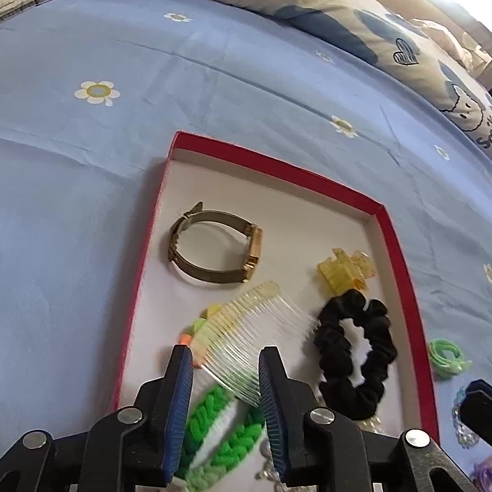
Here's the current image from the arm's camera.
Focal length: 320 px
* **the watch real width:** 6.0 centimetres
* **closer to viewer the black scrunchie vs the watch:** The black scrunchie
